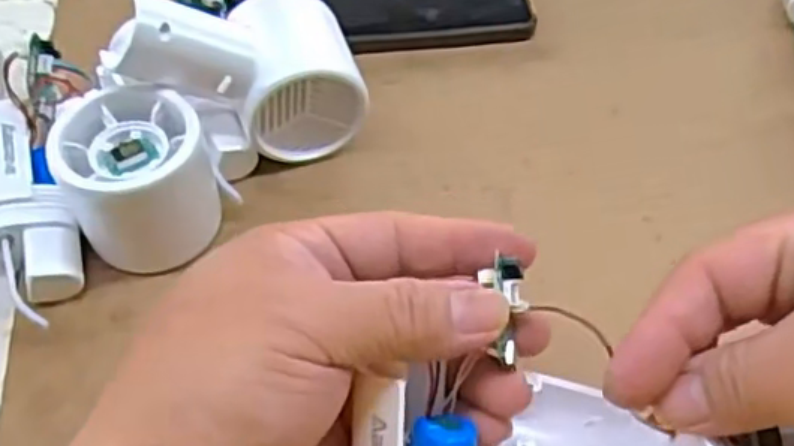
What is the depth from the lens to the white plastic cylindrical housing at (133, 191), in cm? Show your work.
Edge pixels: (133, 86), (133, 273)
Real span across the view ≈ 7.8 cm
Span in pixels = 273 - 86 = 187 px
Focal length ≈ 870 px
Depth = focal length * real span / span in pixels = 870 * 7.8 / 187 = 36.3 cm
